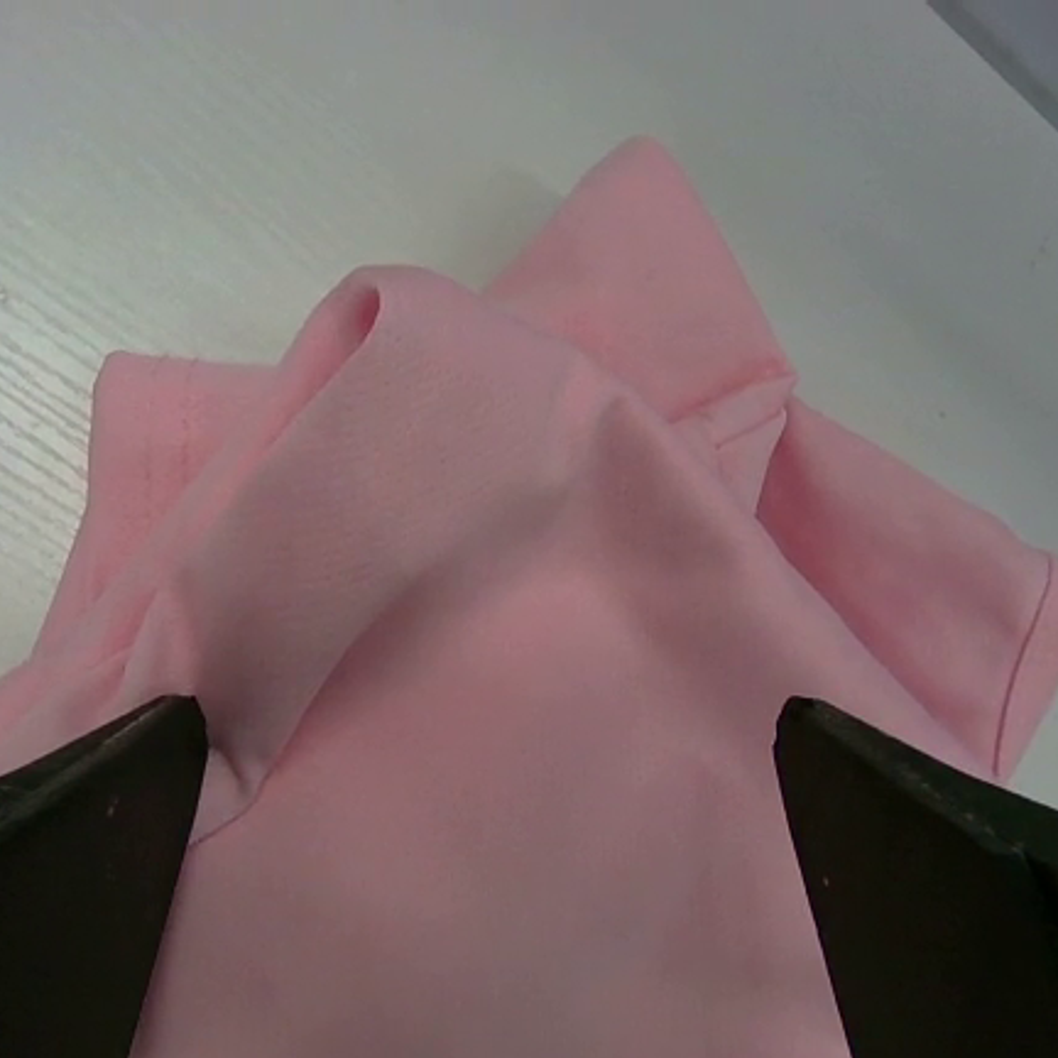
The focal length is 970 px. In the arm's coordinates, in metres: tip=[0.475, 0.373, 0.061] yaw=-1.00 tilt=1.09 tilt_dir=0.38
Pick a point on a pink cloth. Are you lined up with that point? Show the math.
Pink cloth: pixel (488, 569)
Where the gripper would land if lowered straight down: (467, 721)
Offset right in the picture ≈ 0.000 m
Offset up in the picture ≈ 0.022 m
Picture right, in the arm's axes = (cos(yaw), sin(yaw)) = (cos(-1.00), sin(-1.00)) = (0.540, -0.841)
Picture up, in the arm's axes = (-sin(yaw), cos(yaw)) = (0.841, 0.540)
Move = offset right × picture right + offset up × picture up = 0.000 × (0.540, -0.841) + 0.022 × (0.841, 0.540) = (0.019, 0.012) m
New position = tip + move = (0.475, 0.373) + (0.019, 0.012) = (0.494, 0.385) m
Distance to move = √(0.019² + 0.012²) = 0.022 m
Lined up (within 0.02 m)? 0.022 ≥ 0.02, so no
